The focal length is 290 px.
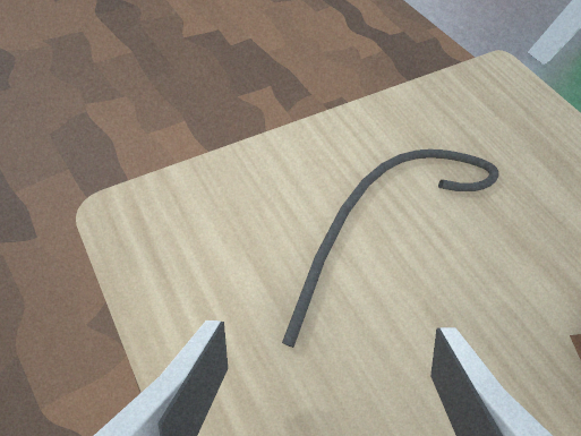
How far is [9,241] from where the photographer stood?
16.1cm

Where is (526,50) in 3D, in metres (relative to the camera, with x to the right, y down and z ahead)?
(1.686, -1.193, 1.923)

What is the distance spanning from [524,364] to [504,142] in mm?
173

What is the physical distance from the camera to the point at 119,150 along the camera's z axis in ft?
0.628

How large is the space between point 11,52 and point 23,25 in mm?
30

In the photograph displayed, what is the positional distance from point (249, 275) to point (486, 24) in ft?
9.113

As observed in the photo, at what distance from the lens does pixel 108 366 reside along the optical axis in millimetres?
139

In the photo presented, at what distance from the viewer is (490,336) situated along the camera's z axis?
15.6 cm

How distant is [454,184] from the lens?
19.5cm

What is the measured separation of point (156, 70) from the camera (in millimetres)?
225

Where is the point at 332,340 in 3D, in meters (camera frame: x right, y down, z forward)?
(0.023, 0.064, 0.149)

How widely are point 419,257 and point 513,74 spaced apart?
9.65 inches

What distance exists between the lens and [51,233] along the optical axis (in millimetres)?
164

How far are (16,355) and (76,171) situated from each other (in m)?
0.097

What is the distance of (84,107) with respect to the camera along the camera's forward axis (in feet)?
0.668

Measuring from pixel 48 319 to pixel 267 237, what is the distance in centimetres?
10.8

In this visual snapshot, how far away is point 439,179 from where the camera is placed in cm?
20.4

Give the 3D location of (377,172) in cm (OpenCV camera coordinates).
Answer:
(6.0, -3.1, 19.3)
